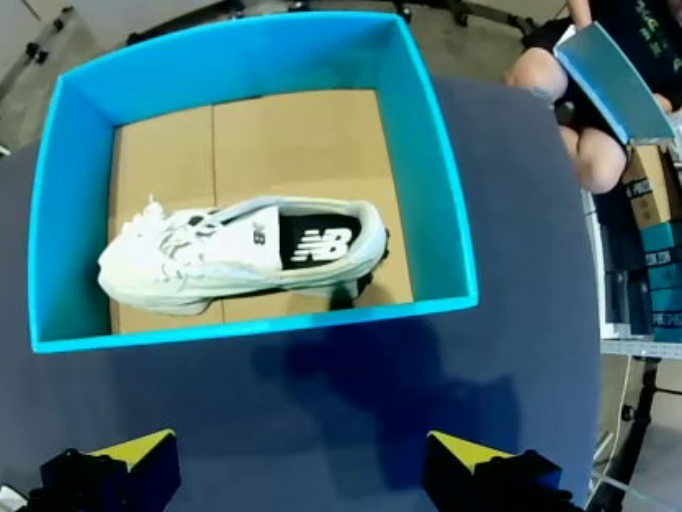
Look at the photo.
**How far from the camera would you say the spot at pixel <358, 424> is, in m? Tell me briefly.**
0.350 meters.

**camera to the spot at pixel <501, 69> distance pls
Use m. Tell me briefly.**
Maybe 1.434 meters.

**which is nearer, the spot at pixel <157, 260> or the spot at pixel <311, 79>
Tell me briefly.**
The spot at pixel <157, 260> sits closer.

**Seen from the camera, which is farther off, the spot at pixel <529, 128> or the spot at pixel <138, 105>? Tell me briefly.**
The spot at pixel <529, 128> is further away.

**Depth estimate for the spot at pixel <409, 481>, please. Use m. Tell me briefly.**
0.343 meters.

